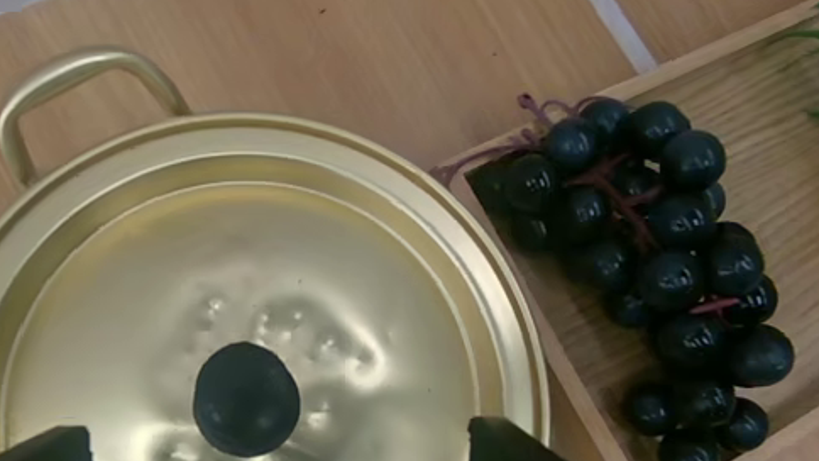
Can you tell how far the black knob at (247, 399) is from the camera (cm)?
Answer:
The camera is 15.5 centimeters from the black knob at (247, 399).
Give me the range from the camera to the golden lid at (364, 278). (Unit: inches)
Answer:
7.8 inches or so.
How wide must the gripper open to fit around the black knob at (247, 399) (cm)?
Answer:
Just about 2.6 centimeters.
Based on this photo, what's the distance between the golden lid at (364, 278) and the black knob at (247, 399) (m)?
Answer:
Around 0.059 meters.
